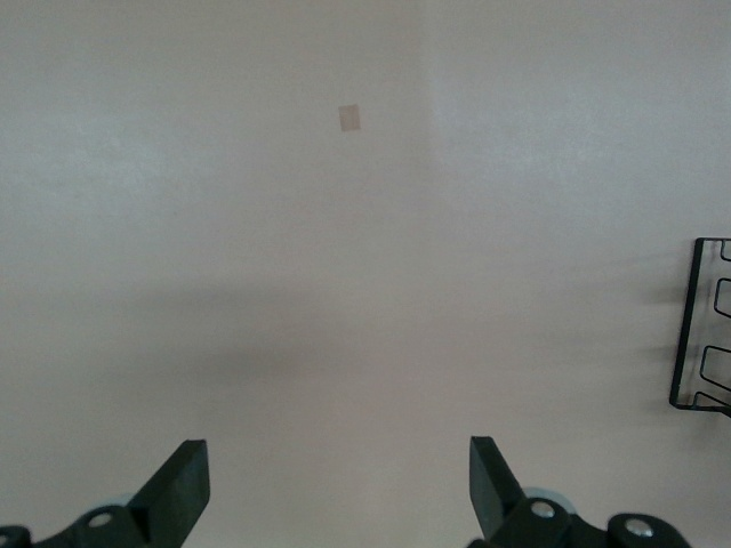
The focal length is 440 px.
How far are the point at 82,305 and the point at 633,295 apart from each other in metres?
0.725

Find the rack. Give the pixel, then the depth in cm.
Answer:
[701, 327], 57.0 cm

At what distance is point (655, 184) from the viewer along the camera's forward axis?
0.544m

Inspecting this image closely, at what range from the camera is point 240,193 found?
56.0cm

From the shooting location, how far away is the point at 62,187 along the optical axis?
56.4 centimetres

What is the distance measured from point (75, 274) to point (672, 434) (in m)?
0.829

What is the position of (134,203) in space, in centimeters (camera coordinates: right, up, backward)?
(-30.2, 9.7, -56.5)

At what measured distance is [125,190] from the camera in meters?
0.563

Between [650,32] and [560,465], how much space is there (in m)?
0.559

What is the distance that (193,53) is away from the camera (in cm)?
53.4

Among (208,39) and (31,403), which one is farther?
(31,403)

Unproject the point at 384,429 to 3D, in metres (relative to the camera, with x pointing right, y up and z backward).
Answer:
(0.021, -0.207, -0.605)

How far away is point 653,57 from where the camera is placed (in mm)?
521

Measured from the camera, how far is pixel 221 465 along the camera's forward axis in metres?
0.620

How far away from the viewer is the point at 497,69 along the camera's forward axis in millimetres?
528

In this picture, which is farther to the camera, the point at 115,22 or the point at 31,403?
the point at 31,403

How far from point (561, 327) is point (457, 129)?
287 millimetres
